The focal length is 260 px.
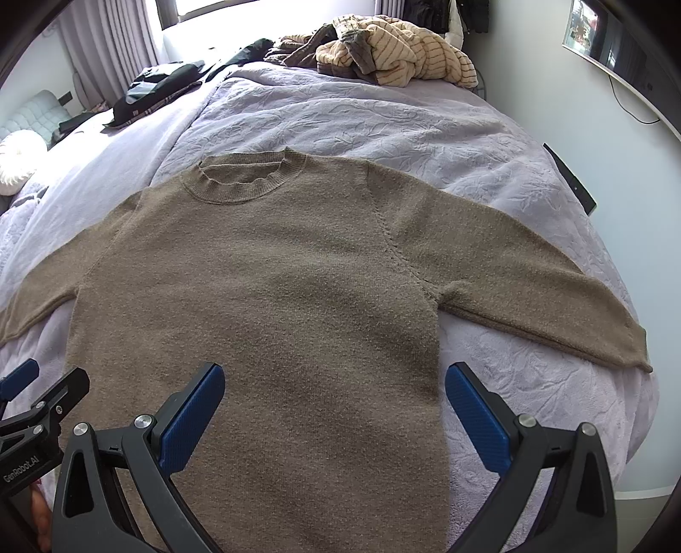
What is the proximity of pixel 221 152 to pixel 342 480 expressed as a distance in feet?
1.387

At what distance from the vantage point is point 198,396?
85 mm

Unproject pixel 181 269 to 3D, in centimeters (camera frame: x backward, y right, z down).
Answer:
(-23.9, -15.8, -2.1)

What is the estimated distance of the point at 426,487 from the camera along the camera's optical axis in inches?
5.15

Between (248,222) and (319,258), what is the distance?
9.8 centimetres

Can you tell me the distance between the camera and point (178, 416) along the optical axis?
6.9 cm

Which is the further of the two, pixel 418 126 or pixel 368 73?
pixel 368 73

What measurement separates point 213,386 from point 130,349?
0.176 m

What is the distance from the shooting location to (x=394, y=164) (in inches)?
11.82

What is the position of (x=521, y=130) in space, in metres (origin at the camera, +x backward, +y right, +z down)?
(-0.365, 0.389, -0.333)

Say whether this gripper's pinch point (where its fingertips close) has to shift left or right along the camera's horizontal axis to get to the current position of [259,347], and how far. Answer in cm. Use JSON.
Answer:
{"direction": "left", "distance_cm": 6.0}

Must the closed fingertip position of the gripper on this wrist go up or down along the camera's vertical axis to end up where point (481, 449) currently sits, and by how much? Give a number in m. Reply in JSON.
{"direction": "down", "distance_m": 0.020}

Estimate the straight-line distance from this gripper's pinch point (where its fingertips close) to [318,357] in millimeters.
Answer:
63

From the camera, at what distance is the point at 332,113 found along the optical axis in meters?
0.345

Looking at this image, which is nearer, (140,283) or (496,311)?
(496,311)

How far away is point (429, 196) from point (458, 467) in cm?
26.4

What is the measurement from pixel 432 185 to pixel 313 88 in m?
0.338

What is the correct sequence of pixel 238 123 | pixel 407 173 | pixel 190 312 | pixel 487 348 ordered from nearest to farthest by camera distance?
pixel 487 348 → pixel 190 312 → pixel 407 173 → pixel 238 123

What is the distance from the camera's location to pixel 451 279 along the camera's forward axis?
0.221m

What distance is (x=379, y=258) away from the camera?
23.3 centimetres

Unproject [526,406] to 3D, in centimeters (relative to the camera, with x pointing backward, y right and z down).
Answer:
(-15.0, 15.0, 9.1)

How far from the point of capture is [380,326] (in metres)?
0.197

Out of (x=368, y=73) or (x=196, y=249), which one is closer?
(x=196, y=249)

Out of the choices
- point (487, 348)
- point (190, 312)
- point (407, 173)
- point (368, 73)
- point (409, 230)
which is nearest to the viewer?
point (487, 348)

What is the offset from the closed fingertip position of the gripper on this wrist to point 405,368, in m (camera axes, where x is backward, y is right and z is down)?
(-0.055, 0.052, 0.021)

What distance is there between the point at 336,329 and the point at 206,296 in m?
0.124

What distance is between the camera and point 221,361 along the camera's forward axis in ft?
0.626
